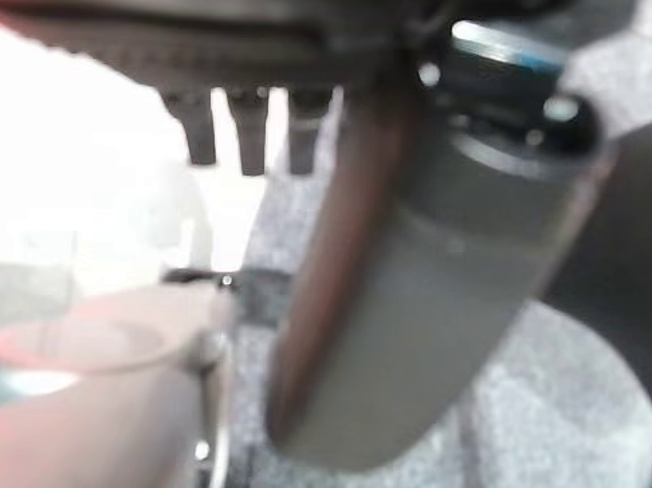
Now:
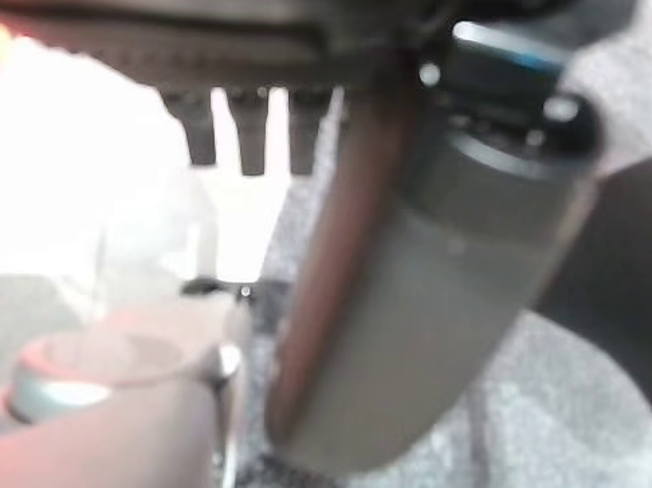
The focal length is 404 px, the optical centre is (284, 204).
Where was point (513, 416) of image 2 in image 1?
[501, 398]
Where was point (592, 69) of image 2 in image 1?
hidden
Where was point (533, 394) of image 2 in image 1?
[520, 376]
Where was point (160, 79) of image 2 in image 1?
on the gripper
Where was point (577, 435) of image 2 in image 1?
[565, 415]
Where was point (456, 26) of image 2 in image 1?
on the gripper
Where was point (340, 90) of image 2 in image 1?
on the gripper
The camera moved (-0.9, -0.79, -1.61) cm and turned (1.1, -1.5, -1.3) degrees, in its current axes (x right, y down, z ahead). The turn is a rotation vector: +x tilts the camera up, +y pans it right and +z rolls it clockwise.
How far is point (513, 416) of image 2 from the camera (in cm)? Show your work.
In image 1: (501, 398)
Lens distortion: small
Corrected for the turn = (501, 398) rotated by (-1.1, 1.5, 1.3) degrees = (512, 416)
Disparity in x = 512 - 513 = -1 px, too small to triangulate
Depth by eye ≈ 51.1 cm
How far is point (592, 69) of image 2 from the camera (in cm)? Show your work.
In image 1: hidden, so can't triangulate
Depth by eye ≈ 61.6 cm
